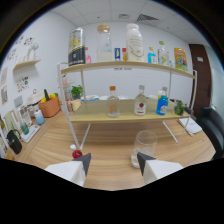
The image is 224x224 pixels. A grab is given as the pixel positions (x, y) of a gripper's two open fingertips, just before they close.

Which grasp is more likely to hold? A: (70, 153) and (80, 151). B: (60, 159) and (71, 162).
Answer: A

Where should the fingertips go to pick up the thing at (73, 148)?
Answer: [[67, 152], [84, 152]]

